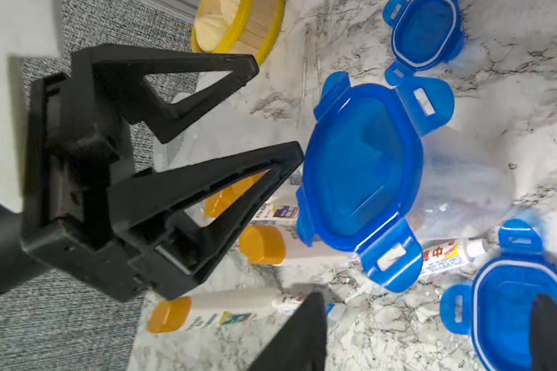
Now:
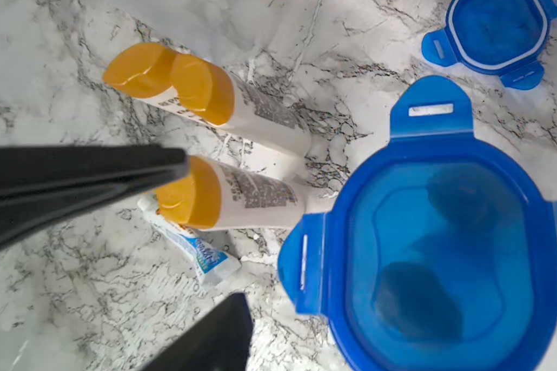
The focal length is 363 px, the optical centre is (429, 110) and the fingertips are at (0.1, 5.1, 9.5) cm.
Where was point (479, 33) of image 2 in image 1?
[419, 43]
